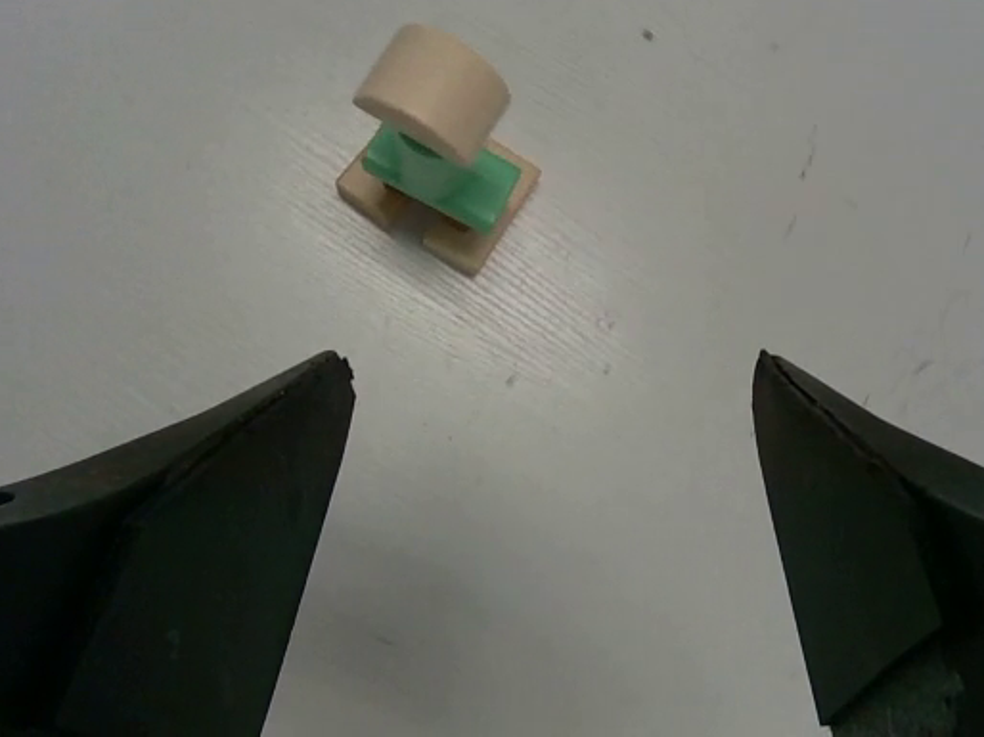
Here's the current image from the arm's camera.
Relative to the end effector, the pale tan block at pixel column 460, row 247 falls on the left.
The left/right gap between the gripper fingers and the mint green block at pixel column 473, row 192 measures 3.9 cm left.
Distance from the claw tips to the pale rounded block at pixel column 431, row 87 is estimated at 11.9 cm.
Projected onto the approach axis, the distance from the fingertips to the pale tan block at pixel column 460, row 247 comes to 15.5 cm.
